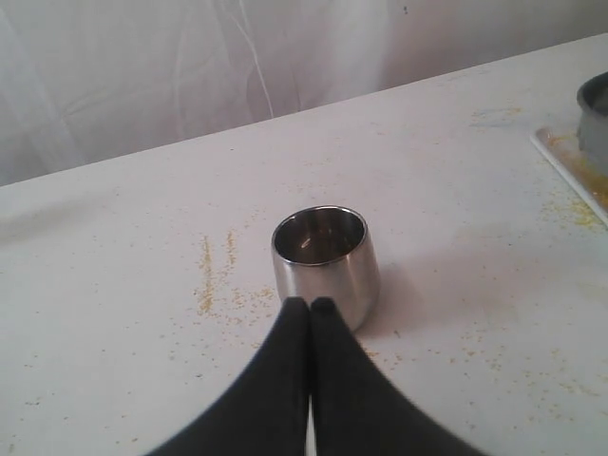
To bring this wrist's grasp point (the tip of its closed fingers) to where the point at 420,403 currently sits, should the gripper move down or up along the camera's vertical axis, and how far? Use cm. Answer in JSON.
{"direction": "down", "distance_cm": 8.4}

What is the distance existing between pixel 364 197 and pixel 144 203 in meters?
0.266

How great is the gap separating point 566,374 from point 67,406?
327 mm

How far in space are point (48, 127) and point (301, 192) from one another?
0.483 m

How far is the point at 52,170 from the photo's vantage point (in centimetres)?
79.0

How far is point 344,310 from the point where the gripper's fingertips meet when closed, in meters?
0.202

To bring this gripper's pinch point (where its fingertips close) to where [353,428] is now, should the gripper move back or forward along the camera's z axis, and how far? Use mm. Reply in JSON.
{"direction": "back", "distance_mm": 55}

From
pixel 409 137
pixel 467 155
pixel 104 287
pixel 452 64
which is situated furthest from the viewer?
pixel 452 64

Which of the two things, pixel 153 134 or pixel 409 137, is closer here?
pixel 409 137

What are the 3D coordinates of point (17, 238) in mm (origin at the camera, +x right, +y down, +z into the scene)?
(-329, 37, 545)

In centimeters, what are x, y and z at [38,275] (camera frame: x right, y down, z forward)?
(-26.4, 6.9, 47.1)

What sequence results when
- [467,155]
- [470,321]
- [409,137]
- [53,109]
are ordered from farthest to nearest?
1. [53,109]
2. [409,137]
3. [467,155]
4. [470,321]

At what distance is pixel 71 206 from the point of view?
0.592m

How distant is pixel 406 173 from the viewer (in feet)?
1.658

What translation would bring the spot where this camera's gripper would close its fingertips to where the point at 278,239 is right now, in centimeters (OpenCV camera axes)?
(-1.8, -0.9, 20.4)

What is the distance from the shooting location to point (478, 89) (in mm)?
670

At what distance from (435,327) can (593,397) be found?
0.096 meters

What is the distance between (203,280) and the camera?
41.2 centimetres

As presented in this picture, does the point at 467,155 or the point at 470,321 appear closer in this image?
the point at 470,321

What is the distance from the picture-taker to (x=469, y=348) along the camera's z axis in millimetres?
305

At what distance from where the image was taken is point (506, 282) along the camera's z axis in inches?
13.65

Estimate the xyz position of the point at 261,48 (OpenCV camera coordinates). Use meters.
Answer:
(-0.065, -0.250, 0.740)

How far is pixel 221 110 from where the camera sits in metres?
0.778

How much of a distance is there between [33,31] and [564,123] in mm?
714

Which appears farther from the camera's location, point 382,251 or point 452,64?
point 452,64

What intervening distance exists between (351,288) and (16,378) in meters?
0.268

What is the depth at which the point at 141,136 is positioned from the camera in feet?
2.560
